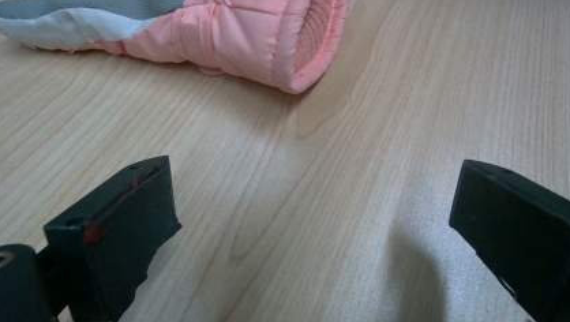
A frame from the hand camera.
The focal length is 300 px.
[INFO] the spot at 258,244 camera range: 4.3 in
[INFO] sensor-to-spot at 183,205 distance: 4.7 in
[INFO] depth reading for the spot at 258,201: 4.6 in
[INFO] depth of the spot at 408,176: 4.7 in
